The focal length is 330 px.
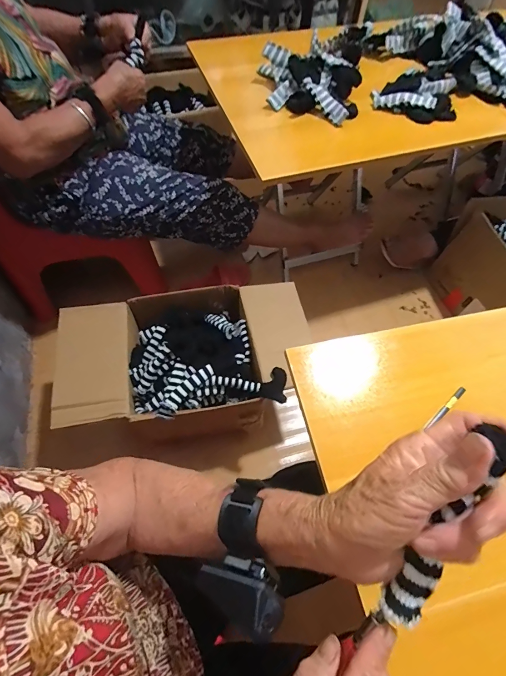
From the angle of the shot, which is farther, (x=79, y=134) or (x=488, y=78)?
(x=488, y=78)

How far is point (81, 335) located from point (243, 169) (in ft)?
2.620

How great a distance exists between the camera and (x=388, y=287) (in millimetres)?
1194

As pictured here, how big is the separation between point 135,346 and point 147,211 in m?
0.321

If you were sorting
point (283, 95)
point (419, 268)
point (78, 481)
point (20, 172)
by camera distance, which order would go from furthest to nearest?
point (419, 268), point (283, 95), point (20, 172), point (78, 481)

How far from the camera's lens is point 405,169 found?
130.1 centimetres

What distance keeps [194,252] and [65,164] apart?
0.519m

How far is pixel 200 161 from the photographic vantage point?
1.018 meters

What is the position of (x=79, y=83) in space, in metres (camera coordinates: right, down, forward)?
(-0.348, -0.510, 0.667)

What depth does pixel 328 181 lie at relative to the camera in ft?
4.038

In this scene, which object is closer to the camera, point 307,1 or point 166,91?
point 166,91

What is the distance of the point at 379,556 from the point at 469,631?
224 millimetres

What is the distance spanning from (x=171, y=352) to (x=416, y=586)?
566 mm

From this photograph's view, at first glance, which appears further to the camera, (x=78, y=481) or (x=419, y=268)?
(x=419, y=268)

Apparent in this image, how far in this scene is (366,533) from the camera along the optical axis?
0.639 ft

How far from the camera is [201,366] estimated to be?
2.198 feet

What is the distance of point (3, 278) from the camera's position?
835 millimetres

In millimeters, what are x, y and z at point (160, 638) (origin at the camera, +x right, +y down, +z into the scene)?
(-85, 275, 305)

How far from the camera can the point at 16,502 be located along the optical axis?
20.1 centimetres

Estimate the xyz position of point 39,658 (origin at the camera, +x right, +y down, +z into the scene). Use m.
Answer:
(-0.117, 0.175, 0.182)

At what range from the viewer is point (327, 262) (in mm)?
1175

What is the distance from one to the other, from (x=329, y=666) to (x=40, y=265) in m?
0.950

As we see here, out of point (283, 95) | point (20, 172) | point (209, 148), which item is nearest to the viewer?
point (20, 172)
